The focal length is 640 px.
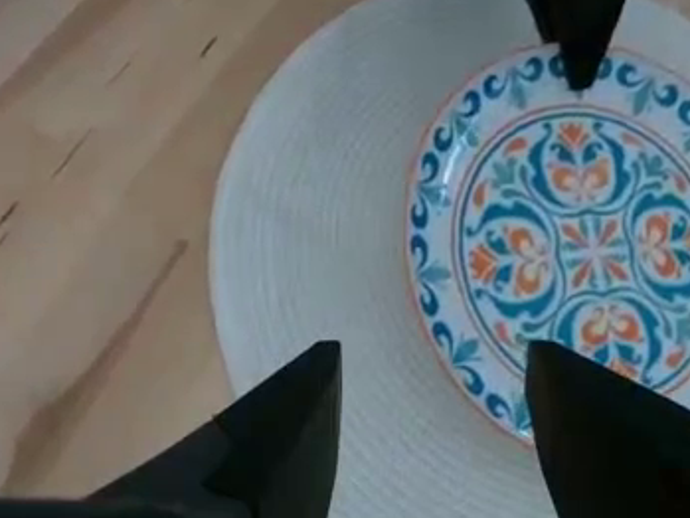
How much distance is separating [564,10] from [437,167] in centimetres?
9.3

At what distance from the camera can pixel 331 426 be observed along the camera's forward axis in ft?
0.32

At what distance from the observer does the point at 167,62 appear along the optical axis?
0.35 metres

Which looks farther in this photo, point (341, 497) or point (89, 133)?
point (89, 133)

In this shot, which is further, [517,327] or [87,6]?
[87,6]

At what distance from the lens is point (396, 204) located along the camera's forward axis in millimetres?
324

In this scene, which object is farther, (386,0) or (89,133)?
(386,0)

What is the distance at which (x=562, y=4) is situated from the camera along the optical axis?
0.29 meters

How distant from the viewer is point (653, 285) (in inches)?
12.42

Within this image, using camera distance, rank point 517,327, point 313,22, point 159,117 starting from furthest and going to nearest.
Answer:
point 313,22
point 159,117
point 517,327

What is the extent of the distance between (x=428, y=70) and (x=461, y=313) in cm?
14.6

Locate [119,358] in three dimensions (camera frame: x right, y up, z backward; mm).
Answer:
(-99, -44, -287)

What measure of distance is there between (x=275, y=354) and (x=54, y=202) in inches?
5.12

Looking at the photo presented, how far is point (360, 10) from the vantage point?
0.37 metres

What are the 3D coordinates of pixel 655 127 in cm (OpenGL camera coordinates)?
(17.3, 7.3, -34.8)

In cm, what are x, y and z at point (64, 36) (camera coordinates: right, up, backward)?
(-14.9, 11.9, -34.9)

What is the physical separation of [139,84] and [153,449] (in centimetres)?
18.7

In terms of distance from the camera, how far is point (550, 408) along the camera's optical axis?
0.09 meters

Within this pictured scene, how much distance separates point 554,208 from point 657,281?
0.06m

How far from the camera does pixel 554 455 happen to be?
0.305 feet

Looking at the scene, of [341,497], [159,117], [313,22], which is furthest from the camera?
[313,22]

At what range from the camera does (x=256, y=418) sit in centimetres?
7.5

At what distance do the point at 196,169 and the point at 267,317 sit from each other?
86 mm
